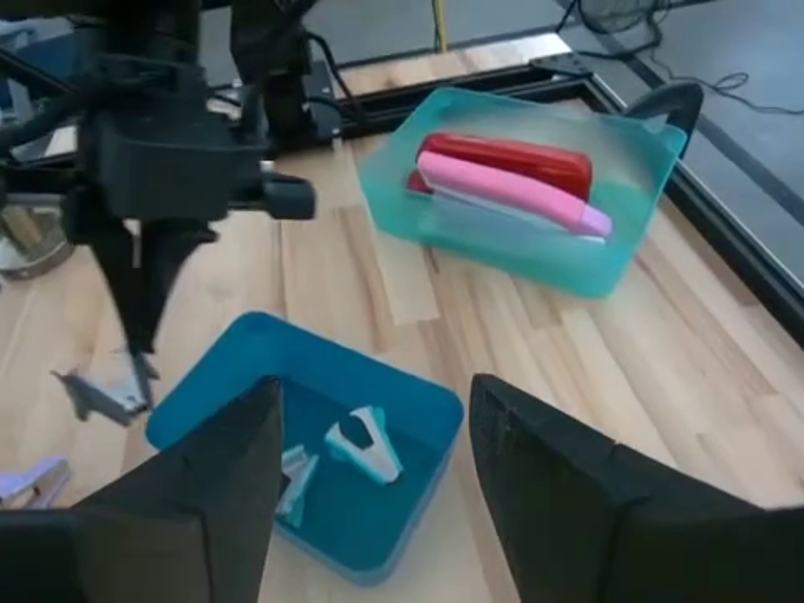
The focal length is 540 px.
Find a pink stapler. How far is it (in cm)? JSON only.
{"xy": [499, 191], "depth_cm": 46.7}
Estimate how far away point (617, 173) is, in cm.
54.3
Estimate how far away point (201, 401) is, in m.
0.400
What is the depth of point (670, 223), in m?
0.506
